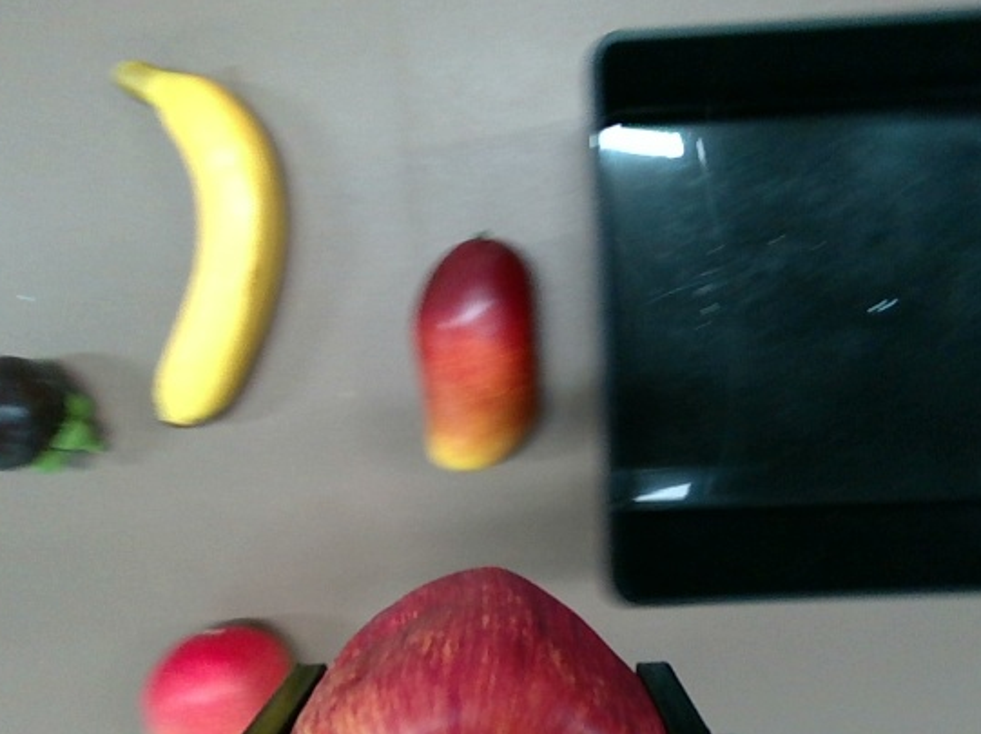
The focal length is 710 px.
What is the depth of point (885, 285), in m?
0.378
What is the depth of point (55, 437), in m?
0.385
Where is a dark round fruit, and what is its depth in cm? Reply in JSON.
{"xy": [6, 406], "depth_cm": 36.4}
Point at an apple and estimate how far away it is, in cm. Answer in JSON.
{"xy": [477, 724], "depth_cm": 11.4}
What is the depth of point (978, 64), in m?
0.323
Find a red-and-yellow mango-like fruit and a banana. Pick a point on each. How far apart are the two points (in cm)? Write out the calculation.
Red-and-yellow mango-like fruit: at (477, 312), depth ≈ 33.4 cm
Banana: at (220, 136), depth ≈ 34.5 cm
Difference across the image ≈ 15.6 cm
Depth difference = 34.5 - 33.4 = 1.1 cm
Distance = √(difference across the image² + depth difference²) = √(15.6² + 1.1²) = 15.6 cm
